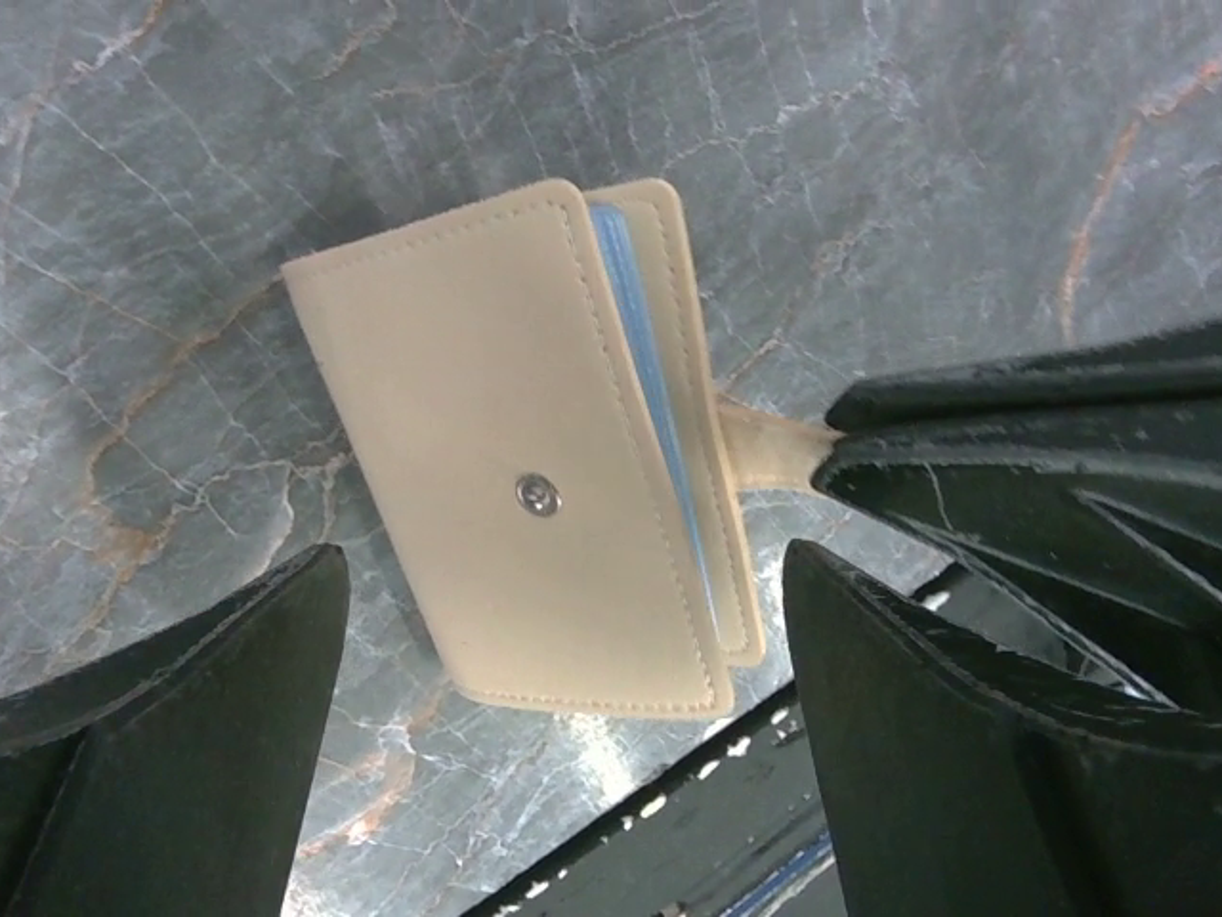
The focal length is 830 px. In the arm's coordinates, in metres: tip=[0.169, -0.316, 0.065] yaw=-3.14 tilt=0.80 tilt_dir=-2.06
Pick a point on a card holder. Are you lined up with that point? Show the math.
Card holder: pixel (556, 449)
Spot straight below the gripper: (535, 547)
Offset right in the picture: about 0.000 m
Offset up in the picture: about 0.021 m
Picture right, in the arm's axes = (cos(yaw), sin(yaw)) = (cos(-3.14), sin(-3.14)) = (-1.000, -0.002)
Picture up, in the arm's axes = (-sin(yaw), cos(yaw)) = (0.002, -1.000)
Move = offset right * picture right + offset up * picture up = 0.000 * (-1.000, -0.002) + 0.021 * (0.002, -1.000) = (0.000, -0.021) m
Target = tip + move = (0.169, -0.316) + (0.000, -0.021) = (0.169, -0.337) m
Distance to move = sqrt(0.000^2 + (-0.021)^2) = 0.021 m
Lined up (within 0.02 m)? 0.021 >= 0.02, so no
